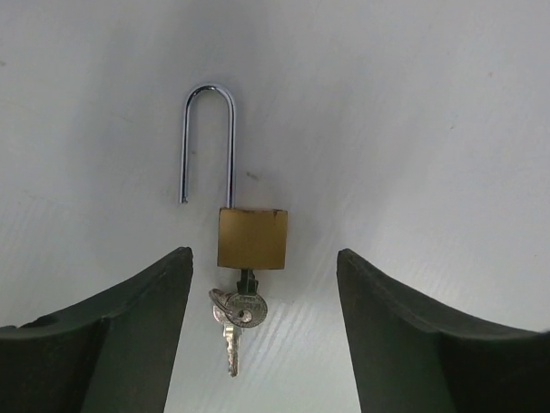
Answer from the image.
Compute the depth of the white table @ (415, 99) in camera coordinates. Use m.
0.159m
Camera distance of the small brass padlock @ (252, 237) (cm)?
15.1cm
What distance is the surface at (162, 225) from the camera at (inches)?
6.3in
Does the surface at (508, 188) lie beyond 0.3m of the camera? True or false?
False
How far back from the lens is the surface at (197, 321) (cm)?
16.8cm
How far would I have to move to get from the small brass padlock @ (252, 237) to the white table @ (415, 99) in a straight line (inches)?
3.7in
